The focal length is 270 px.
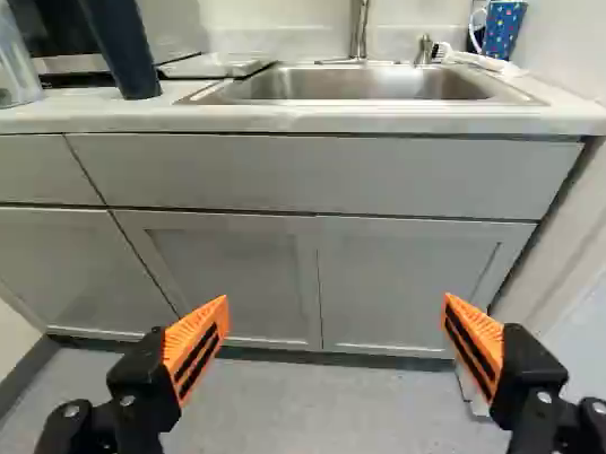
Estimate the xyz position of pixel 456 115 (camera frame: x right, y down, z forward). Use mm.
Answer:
(238, -173, 405)

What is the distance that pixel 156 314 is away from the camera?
90.3cm

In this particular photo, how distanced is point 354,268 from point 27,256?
905 mm

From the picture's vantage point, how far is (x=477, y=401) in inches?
27.68

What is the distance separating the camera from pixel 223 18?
92.0cm

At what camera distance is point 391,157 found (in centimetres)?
46.0

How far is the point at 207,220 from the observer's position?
612mm

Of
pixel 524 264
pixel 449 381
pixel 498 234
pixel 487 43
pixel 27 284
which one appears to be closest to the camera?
pixel 498 234

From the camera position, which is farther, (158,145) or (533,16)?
(533,16)

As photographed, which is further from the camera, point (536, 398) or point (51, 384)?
point (51, 384)

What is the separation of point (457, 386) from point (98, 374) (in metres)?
1.241

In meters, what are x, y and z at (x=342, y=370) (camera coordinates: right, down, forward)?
(0.134, 0.498, 0.894)

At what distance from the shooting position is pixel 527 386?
0.313ft

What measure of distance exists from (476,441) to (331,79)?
3.734 ft

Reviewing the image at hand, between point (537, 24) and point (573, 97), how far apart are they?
0.929 feet

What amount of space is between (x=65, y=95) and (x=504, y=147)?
2.855ft

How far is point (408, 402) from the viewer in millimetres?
787

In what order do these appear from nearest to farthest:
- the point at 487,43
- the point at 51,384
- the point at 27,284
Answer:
the point at 487,43, the point at 27,284, the point at 51,384

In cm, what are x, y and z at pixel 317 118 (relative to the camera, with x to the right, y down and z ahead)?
(2.4, -17.4, 44.4)

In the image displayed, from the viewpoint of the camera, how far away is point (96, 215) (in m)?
0.649

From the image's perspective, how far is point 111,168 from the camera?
567 millimetres

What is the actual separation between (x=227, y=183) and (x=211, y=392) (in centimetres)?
74.0

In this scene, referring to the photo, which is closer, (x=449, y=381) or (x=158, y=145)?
(x=158, y=145)
